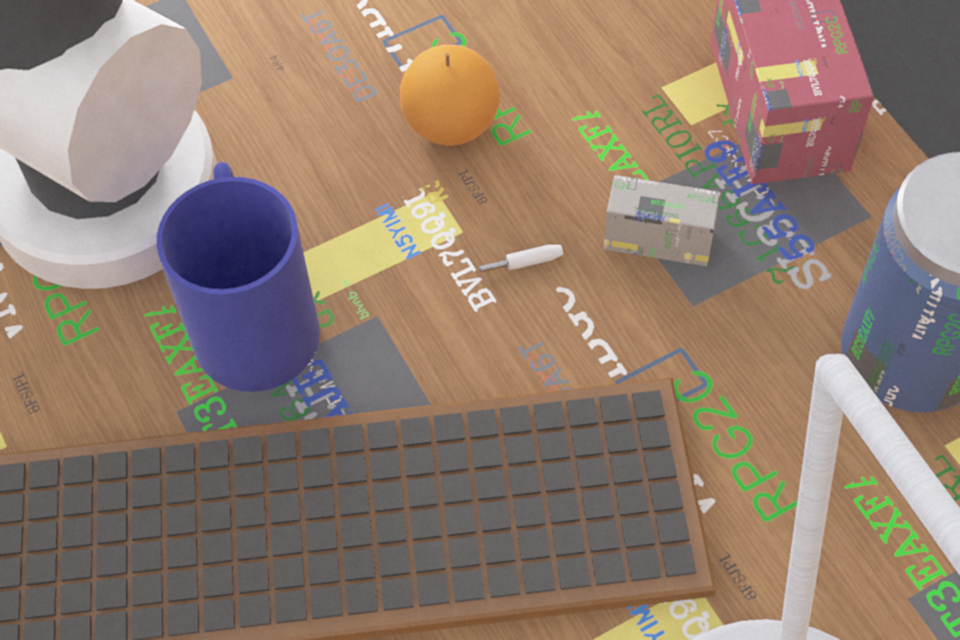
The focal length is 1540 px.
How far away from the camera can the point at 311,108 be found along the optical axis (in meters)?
1.01

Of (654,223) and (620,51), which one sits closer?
(654,223)

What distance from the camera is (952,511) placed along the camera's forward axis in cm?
47.9

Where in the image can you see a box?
(791, 85)

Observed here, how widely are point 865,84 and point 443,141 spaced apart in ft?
0.85

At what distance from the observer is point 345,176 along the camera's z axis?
98.1cm

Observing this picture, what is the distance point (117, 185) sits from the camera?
870mm

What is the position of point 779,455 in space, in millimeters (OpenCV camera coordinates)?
(170, 77, 875)

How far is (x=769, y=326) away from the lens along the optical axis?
91.8 centimetres

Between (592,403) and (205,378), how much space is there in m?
0.23

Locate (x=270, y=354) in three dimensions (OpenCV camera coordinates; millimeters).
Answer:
(-119, 20, 872)

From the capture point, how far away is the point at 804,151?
0.95 metres

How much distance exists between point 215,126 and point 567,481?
1.129ft

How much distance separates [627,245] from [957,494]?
9.47 inches

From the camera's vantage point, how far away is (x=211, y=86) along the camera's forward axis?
1020 mm

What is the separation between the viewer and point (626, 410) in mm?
872

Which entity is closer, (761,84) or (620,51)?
(761,84)

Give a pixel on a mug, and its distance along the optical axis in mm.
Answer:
(234, 253), 906 mm

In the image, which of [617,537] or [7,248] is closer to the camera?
[617,537]
